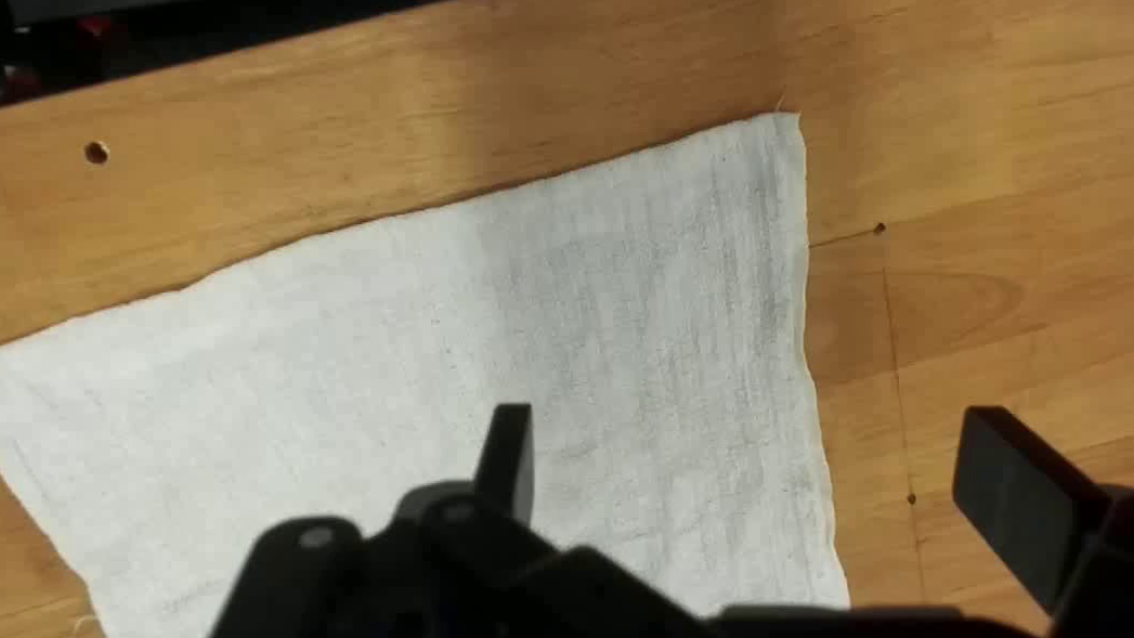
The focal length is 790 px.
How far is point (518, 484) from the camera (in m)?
0.129
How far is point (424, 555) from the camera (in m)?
0.111
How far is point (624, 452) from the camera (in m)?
0.394
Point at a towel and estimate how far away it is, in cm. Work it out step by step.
Pixel: (640, 363)
Endpoints: (6, 481), (803, 360)
Apparent span = sqrt((803 - 6)^2 + (481 - 360)^2) = 806 px
Real span: about 37.5 cm
Distance from the camera = focal length * real span / apparent span = 790 * 37.5 / 806 = 36.8 cm
